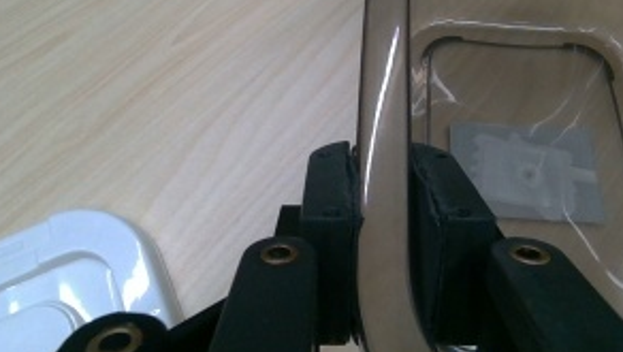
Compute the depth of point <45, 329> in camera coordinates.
Around 202 millimetres
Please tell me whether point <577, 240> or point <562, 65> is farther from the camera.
Point <562, 65>
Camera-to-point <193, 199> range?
Around 231 millimetres
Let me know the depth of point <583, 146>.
Around 228 millimetres
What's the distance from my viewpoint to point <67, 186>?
Around 239 millimetres
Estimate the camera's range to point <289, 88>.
Around 256 millimetres
